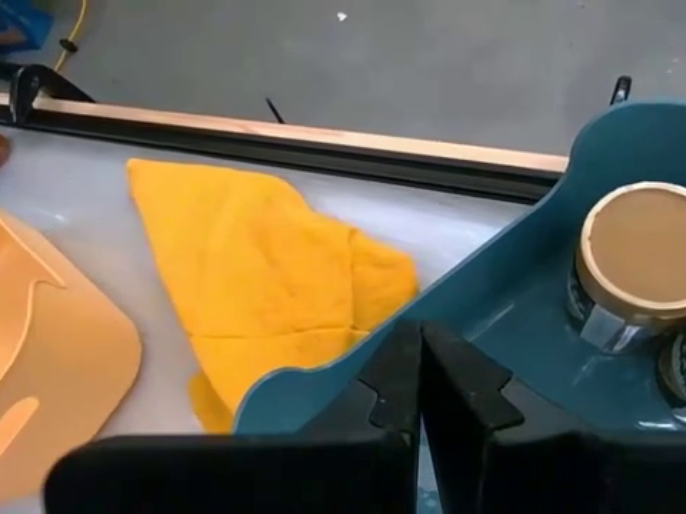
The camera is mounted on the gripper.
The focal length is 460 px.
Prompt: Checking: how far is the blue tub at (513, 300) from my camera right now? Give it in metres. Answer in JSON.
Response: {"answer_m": 0.302}

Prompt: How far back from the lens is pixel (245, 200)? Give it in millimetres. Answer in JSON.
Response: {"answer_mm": 381}

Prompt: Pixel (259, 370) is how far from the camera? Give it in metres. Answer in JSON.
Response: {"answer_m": 0.304}

